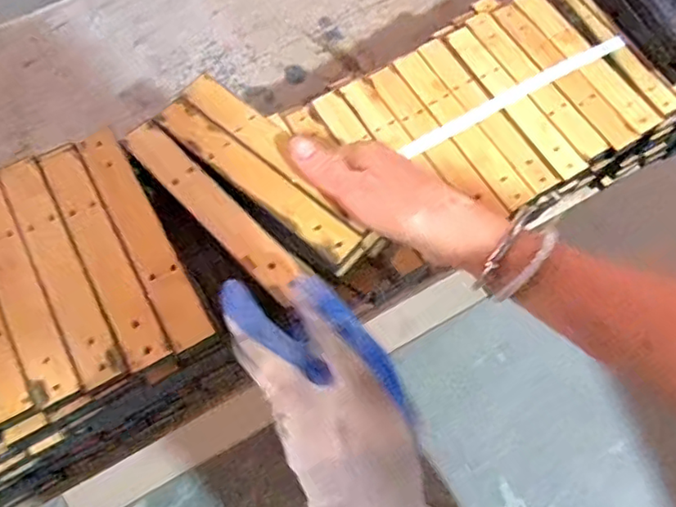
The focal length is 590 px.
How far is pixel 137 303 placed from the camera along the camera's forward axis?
1.270 ft

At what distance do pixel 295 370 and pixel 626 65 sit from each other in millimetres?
440

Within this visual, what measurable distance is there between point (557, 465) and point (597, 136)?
1041 millimetres

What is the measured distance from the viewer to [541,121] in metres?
0.529

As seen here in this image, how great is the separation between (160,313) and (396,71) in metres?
0.318

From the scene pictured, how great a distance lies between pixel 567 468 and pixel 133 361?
48.35 inches

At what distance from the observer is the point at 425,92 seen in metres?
0.539

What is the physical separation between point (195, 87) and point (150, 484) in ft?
3.611

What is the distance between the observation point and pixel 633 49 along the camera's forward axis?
1.819 feet

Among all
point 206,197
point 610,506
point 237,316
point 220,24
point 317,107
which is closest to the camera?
point 237,316

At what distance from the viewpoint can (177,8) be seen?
31.29 inches

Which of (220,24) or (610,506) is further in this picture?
(610,506)

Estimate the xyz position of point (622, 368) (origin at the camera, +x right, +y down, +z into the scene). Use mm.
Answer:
(168, 68, 347)

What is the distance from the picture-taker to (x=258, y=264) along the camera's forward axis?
0.397 meters

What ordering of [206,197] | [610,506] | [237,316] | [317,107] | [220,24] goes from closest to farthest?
[237,316] < [206,197] < [317,107] < [220,24] < [610,506]

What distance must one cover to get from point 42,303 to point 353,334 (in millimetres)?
215

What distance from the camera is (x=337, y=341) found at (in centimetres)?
31.7

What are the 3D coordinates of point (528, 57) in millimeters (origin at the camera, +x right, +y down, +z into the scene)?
(180, -185, 555)

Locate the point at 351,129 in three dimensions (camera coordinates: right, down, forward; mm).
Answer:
(12, -110, 521)

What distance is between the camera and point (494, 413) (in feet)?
4.572

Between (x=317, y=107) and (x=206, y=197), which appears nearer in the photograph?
(x=206, y=197)

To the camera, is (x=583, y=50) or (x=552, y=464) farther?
(x=552, y=464)

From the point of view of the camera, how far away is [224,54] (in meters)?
0.757
